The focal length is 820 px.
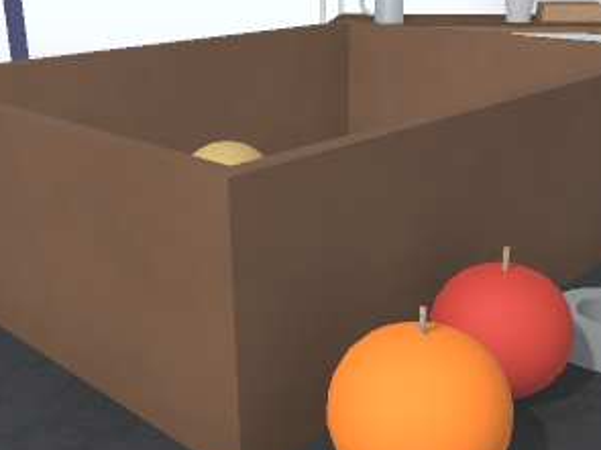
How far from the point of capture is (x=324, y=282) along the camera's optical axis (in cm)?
31.5

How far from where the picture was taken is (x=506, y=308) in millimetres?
333

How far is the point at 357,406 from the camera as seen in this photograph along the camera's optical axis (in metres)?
0.274

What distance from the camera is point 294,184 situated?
29.0cm

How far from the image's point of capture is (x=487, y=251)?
1.316 ft

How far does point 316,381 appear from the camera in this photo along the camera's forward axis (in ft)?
1.069

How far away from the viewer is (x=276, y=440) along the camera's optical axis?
1.037 feet

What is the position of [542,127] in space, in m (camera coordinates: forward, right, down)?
(0.412, 0.122, -0.049)

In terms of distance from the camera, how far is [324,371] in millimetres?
328

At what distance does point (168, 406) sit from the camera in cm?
33.1
